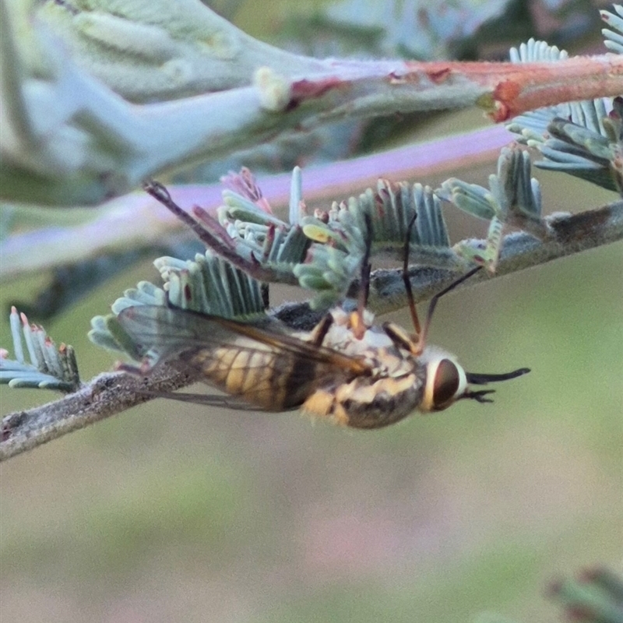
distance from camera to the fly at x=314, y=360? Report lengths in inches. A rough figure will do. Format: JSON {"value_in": 2}
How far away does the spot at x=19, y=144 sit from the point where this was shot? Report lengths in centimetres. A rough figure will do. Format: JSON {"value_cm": 4}
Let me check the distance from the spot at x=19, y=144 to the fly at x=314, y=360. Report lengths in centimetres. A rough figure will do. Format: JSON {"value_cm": 2}
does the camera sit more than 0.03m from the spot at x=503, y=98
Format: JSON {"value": true}
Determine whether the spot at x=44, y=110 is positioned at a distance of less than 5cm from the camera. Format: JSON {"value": true}
